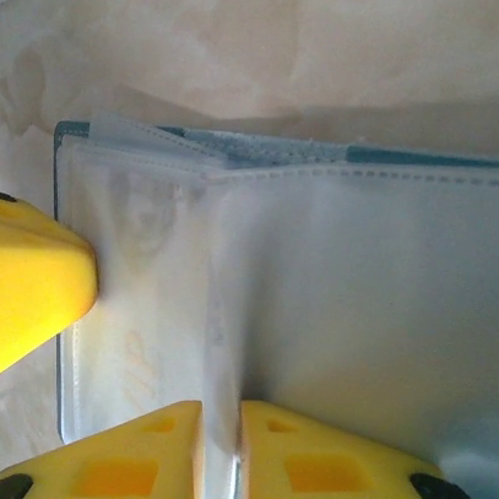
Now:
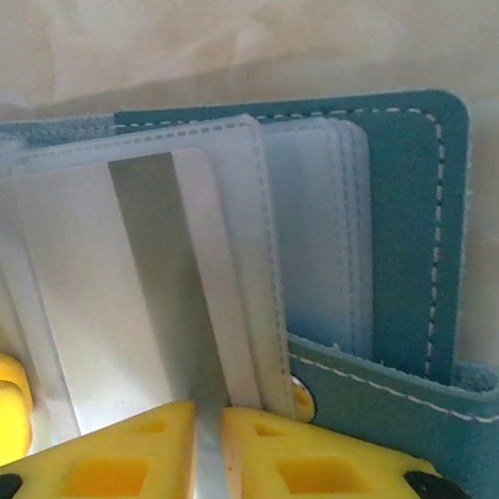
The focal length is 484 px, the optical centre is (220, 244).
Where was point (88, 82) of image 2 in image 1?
[346, 66]
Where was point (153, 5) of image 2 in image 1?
out of view
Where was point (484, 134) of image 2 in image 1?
out of view
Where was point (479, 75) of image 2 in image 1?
out of view
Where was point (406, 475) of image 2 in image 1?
on the gripper
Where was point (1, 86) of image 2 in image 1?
[226, 55]
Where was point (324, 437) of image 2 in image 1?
on the gripper
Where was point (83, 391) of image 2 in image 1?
hidden
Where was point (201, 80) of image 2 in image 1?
out of view
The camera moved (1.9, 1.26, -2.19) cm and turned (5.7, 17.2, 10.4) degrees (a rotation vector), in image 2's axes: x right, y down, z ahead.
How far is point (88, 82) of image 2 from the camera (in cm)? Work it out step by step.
In image 1: (346, 66)
Lens distortion: small
Corrected for the turn = (346, 66) rotated by (-5.7, -17.2, -10.4) degrees = (169, 116)
Disparity in x = 169 − 88 = 81 px
Pixels from centre = 169 − 220 = -51 px
Depth = (focal length × move right − pixels from centre × move ahead) / disparity = (484 × 1.9 − (-51) × (-2.19)) / 81 = (919.6 − 111.69) / 81 = 807.91 / 81 = 10.0 cm
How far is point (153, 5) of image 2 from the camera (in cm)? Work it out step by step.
In image 1: out of view, so can't triangulate
Depth by eye ≈ 8.7 cm
